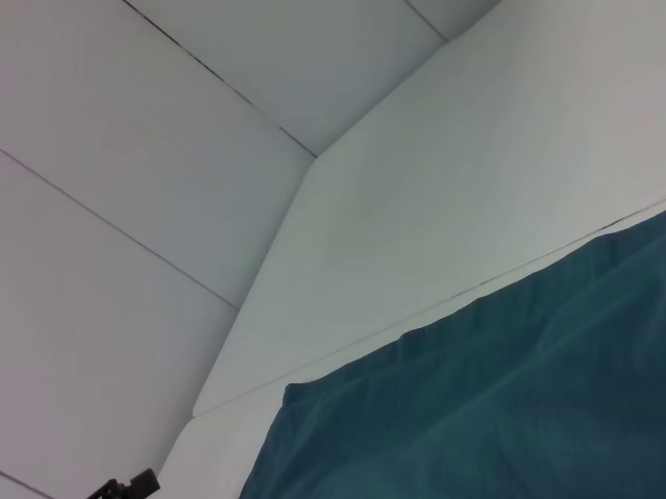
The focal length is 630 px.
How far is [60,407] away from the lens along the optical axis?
2.960 ft

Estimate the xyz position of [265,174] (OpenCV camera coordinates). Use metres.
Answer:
(-0.134, -0.149, 1.251)

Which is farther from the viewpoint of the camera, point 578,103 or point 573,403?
point 578,103

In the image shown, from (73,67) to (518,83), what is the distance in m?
0.752

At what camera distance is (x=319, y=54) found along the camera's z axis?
3.753 ft

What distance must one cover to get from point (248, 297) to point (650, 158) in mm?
773

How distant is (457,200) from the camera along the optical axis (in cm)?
65.1

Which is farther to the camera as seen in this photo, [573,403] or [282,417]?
[282,417]

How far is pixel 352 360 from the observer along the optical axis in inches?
24.20

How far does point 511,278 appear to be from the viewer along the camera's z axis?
48.3 centimetres

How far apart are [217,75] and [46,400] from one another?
67.2 centimetres

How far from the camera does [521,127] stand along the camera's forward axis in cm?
63.3

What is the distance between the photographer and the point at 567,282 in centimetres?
42.5

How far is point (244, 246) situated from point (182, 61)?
0.375m

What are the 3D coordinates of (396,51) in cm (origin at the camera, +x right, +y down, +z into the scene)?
(11.0, -34.3, 109.9)

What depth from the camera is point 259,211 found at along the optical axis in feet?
3.986

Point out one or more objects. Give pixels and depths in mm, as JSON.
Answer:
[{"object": "shirt", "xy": [500, 415], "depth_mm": 399}]
